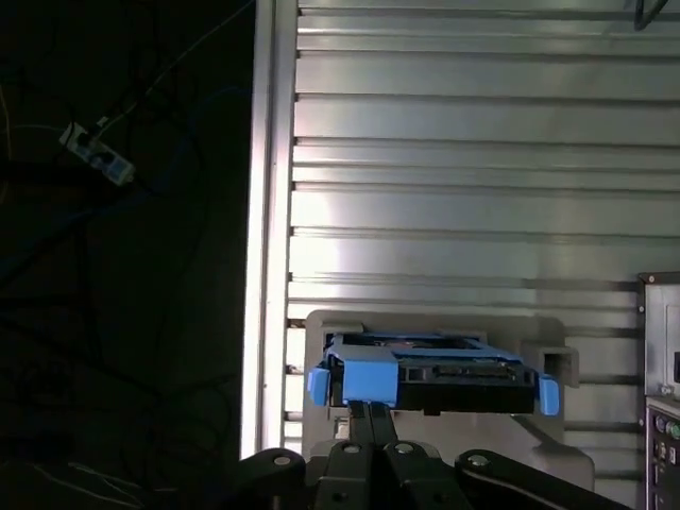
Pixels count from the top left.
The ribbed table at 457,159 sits 36.6 cm from the camera.
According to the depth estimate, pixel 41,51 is 122.6 cm from the camera.
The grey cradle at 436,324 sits 35.9 cm from the camera.
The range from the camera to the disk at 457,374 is 20.7 cm.
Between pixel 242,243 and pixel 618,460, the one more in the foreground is pixel 618,460.
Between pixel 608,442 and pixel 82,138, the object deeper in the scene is pixel 82,138.
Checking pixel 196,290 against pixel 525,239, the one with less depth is pixel 525,239.
